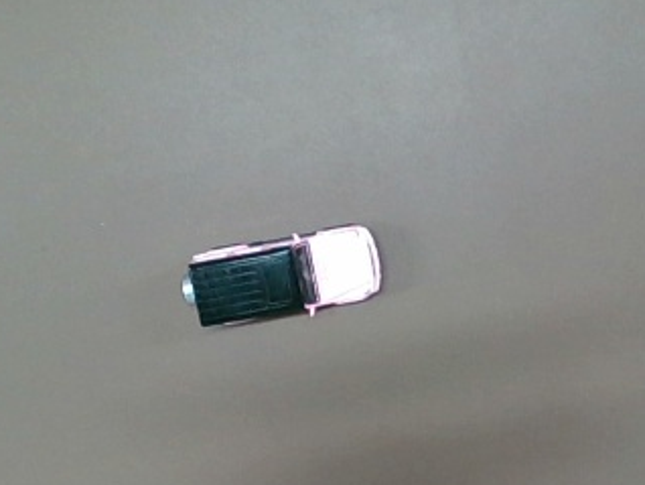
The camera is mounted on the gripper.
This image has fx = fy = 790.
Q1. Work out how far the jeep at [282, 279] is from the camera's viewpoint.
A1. Roughly 21.0 in.

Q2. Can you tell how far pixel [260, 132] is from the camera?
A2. It's 21.7 in away.

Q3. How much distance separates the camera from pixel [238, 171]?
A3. That's 21.9 in.

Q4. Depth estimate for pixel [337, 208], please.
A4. Around 21.7 in.

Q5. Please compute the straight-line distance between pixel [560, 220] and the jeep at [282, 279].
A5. Just about 7.7 in.

